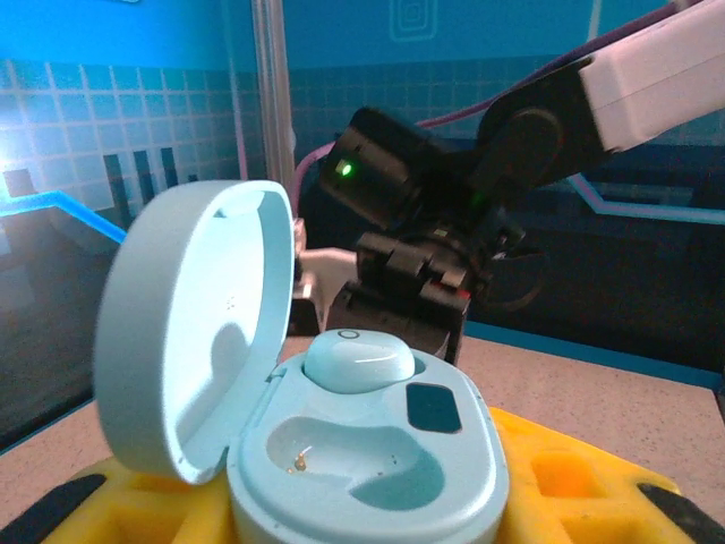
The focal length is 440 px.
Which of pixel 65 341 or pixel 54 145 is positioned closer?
pixel 54 145

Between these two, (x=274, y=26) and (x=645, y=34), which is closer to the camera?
(x=645, y=34)

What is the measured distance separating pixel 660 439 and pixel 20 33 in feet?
2.67

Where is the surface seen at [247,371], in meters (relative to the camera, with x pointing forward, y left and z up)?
(0.087, 0.023, -0.020)

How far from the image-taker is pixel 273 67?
2.473ft

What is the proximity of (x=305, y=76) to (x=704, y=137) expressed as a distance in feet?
1.93

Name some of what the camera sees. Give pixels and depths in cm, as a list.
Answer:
- case [374,453]: 6.1 cm

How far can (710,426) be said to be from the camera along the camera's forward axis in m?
0.49

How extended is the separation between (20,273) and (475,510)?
0.60 meters

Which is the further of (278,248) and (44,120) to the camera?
(44,120)

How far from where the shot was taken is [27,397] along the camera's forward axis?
520 millimetres

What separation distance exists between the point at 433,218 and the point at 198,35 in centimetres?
56.9

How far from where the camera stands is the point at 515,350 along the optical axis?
0.65 meters

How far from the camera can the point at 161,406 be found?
0.151 feet

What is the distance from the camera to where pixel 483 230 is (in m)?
0.27

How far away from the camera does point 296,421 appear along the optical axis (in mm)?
64

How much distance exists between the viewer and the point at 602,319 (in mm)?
653

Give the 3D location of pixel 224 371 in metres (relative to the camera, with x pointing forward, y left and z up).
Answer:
(0.081, 0.025, -0.018)
